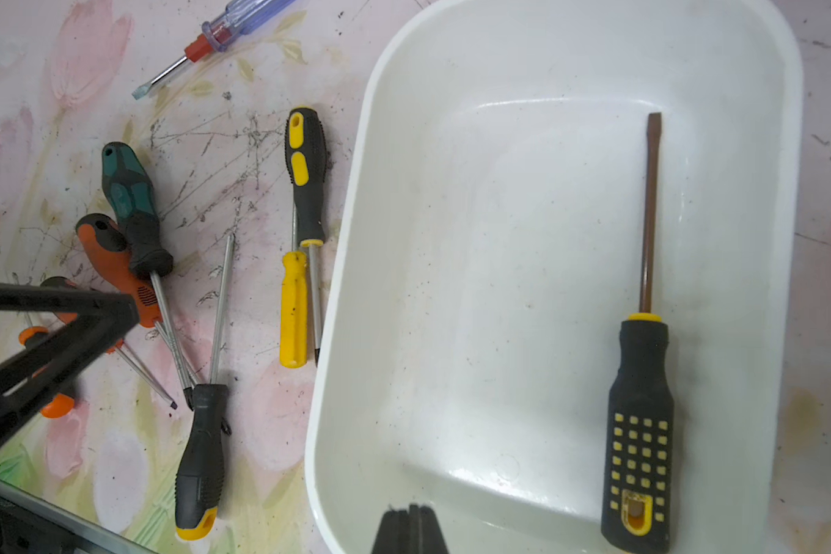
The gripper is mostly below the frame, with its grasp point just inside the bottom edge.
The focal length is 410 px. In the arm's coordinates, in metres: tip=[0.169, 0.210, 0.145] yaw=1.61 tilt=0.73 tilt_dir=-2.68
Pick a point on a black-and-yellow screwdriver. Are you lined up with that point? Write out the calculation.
Black-and-yellow screwdriver: pixel (635, 512)
Where the gripper would land if it went straight down: (492, 448)
Gap right in the picture ≈ 0.061 m
Gap up in the picture ≈ -0.016 m
Picture right, in the arm's axes = (cos(yaw), sin(yaw)) = (cos(1.61), sin(1.61)) = (-0.039, 0.999)
Picture up, in the arm's axes = (-sin(yaw), cos(yaw)) = (-0.999, -0.039)
Move = gap right * picture right + gap up * picture up = 0.061 * (-0.039, 0.999) + (-0.016) * (-0.999, -0.039) = (0.014, 0.062) m
Goal = tip + move = (0.169, 0.210) + (0.014, 0.062) = (0.183, 0.272) m
Length of the move = sqrt(0.014^2 + 0.062^2) = 0.064 m
Lined up (within 0.02 m)? 0.064 >= 0.02, so no
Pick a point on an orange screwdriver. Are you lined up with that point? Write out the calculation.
Orange screwdriver: pixel (142, 372)
Where the gripper would land if it went straight down: (492, 448)
Gap right in the picture ≈ -0.260 m
Gap up in the picture ≈ 0.038 m
Picture right, in the arm's axes = (cos(yaw), sin(yaw)) = (cos(1.61), sin(1.61)) = (-0.039, 0.999)
Picture up, in the arm's axes = (-sin(yaw), cos(yaw)) = (-0.999, -0.039)
Move = gap right * picture right + gap up * picture up = -0.260 * (-0.039, 0.999) + 0.038 * (-0.999, -0.039) = (-0.028, -0.261) m
Goal = tip + move = (0.169, 0.210) + (-0.028, -0.261) = (0.141, -0.051) m
Length of the move = sqrt((-0.028)^2 + (-0.261)^2) = 0.262 m
Lined up (within 0.02 m)? 0.262 >= 0.02, so no
